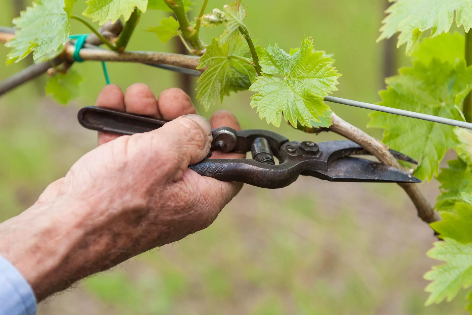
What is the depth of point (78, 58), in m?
1.104
